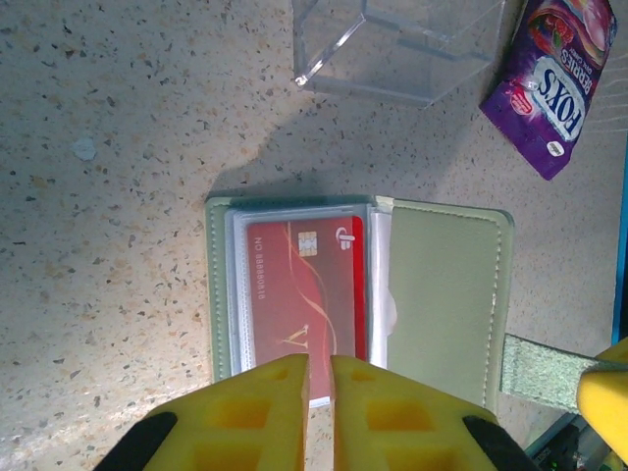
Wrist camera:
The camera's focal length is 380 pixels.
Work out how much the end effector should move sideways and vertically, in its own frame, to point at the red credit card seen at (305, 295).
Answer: 6 millimeters left and 31 millimeters down.
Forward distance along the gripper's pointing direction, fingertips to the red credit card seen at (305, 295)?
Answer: 75 millimeters.
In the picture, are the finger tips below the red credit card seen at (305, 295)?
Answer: Yes.
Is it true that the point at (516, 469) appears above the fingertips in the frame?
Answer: No.
